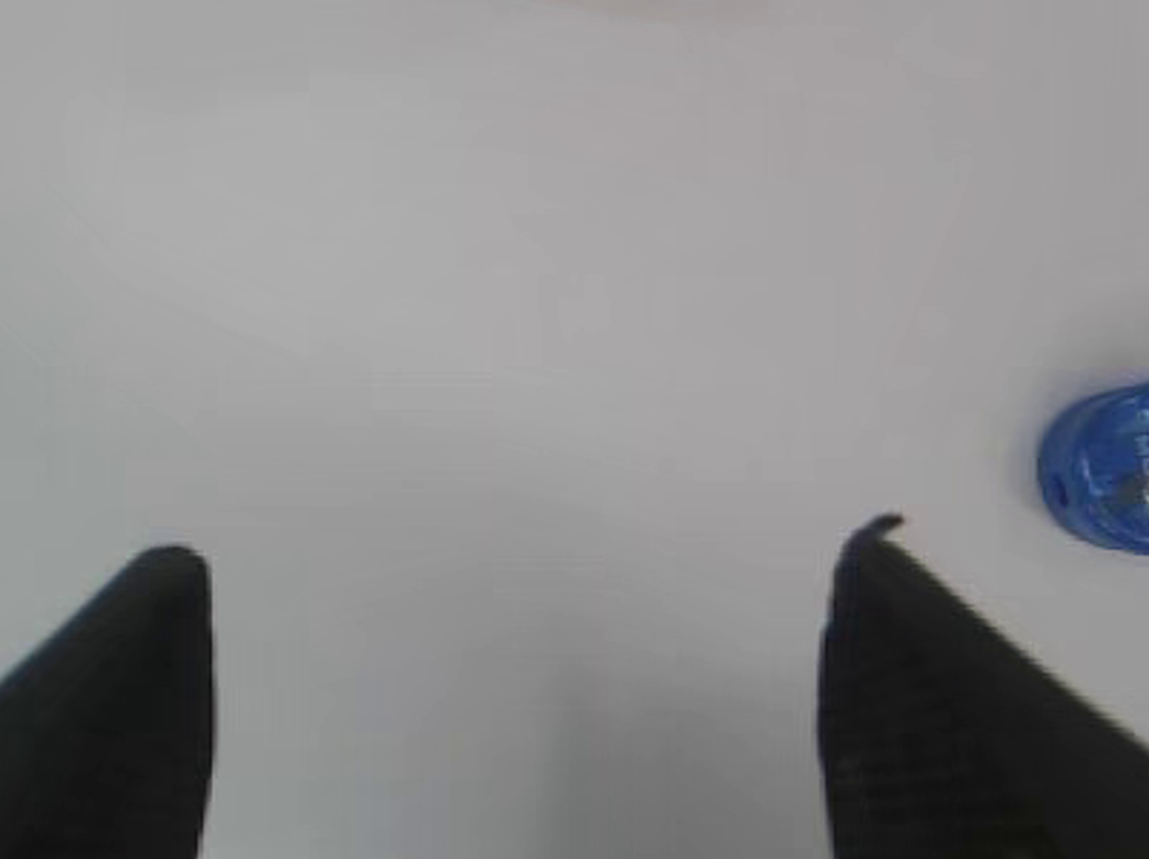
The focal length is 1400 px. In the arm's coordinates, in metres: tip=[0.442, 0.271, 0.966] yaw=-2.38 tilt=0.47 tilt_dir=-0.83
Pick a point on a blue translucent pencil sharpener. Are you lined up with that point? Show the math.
Blue translucent pencil sharpener: at (1138, 462)
Where the gripper would land: (496, 507)
Error right in the picture: about 0.138 m
Error up in the picture: about 0.014 m
Picture right, in the arm's axes = (cos(yaw), sin(yaw)) = (cos(-2.38), sin(-2.38)) = (-0.724, -0.690)
Picture up, in the arm's axes = (-sin(yaw), cos(yaw)) = (0.690, -0.724)
Move = error right * picture right + error up * picture up = 0.138 * (-0.724, -0.690) + 0.014 * (0.690, -0.724) = (-0.090, -0.105) m
Goal = tip + move = (0.442, 0.271) + (-0.090, -0.105) = (0.352, 0.166) m
Length of the move = sqrt((-0.090)^2 + (-0.105)^2) = 0.138 m
Lined up (within 0.02 m)? 0.138 >= 0.02, so no
